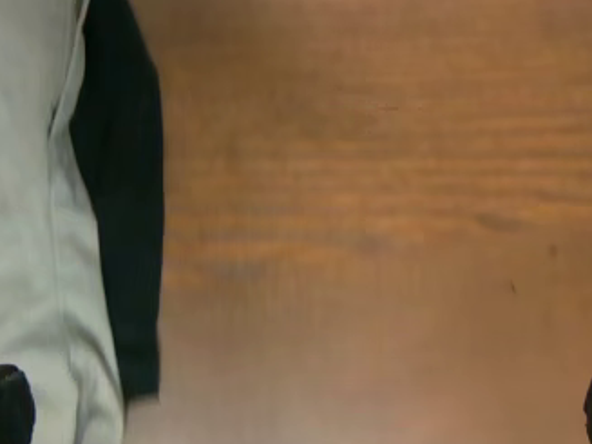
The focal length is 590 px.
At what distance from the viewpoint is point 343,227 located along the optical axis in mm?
350

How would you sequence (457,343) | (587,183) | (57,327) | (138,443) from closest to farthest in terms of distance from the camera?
(57,327) < (138,443) < (457,343) < (587,183)

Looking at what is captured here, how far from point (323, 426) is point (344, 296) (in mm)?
72

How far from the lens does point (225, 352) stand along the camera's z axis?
0.329 meters

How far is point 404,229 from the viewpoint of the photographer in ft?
1.169

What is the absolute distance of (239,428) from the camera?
0.325 meters

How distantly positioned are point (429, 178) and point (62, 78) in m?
0.219

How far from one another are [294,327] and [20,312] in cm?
14.1

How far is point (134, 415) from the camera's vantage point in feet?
1.039

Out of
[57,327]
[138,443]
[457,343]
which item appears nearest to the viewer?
[57,327]

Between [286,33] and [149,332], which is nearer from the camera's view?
[149,332]

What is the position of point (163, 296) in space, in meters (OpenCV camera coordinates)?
(-0.072, 0.040, 0.328)

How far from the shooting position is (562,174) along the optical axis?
0.380 m

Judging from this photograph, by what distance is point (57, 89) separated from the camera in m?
0.304

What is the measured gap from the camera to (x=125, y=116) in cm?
32.4

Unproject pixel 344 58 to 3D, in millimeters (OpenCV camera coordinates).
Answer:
(31, -103, 366)

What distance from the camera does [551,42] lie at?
1.290 feet

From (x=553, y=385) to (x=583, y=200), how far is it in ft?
0.393

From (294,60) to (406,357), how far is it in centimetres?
19.1

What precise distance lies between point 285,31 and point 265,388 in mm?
213

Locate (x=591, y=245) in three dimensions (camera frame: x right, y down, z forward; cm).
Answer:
(19.1, 1.5, 37.5)

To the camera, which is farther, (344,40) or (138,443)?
(344,40)

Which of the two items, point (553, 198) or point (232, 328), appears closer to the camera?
point (232, 328)
